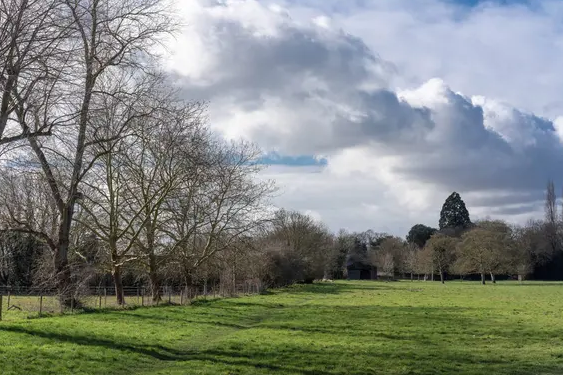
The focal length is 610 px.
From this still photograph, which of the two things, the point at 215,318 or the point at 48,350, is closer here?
the point at 48,350

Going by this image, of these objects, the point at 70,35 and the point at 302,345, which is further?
the point at 302,345

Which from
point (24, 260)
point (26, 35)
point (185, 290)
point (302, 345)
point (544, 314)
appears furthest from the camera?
point (24, 260)

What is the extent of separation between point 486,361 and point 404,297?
3675 cm

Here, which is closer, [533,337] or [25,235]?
[533,337]

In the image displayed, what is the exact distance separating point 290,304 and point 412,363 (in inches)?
1022

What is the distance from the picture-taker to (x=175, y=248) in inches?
1449

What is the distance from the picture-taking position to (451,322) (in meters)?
27.2

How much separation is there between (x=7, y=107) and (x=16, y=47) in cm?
191

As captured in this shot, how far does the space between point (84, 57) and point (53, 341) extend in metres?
7.58

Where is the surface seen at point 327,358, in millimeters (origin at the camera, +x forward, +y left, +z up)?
(15773, -1178, -4382)

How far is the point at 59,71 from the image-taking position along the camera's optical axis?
12583mm

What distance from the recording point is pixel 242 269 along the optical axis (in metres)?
51.1

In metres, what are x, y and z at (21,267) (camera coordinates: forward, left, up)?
(51.69, 21.98, -6.76)

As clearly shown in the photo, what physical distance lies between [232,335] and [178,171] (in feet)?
46.2

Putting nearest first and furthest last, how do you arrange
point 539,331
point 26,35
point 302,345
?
point 26,35
point 302,345
point 539,331

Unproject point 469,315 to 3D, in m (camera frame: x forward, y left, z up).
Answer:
(31.34, -9.55, -6.50)

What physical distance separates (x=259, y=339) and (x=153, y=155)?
52.4 feet

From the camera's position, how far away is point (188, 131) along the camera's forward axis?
101 feet

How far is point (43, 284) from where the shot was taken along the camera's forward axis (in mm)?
26252

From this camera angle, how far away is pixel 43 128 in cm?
1414

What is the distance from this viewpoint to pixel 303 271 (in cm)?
7549

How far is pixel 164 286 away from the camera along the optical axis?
139ft
